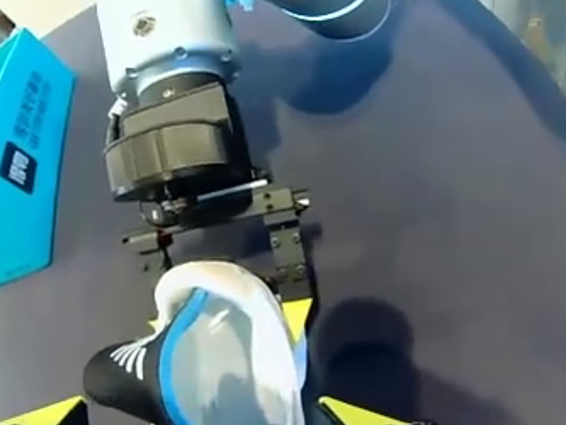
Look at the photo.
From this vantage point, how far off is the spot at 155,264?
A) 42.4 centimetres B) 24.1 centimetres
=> B)
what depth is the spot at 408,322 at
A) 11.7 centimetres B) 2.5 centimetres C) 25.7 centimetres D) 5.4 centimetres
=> C)
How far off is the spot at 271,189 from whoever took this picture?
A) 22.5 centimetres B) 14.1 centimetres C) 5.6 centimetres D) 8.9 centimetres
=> A)
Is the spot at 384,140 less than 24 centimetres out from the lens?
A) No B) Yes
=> A)
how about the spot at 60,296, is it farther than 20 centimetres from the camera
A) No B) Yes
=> B)
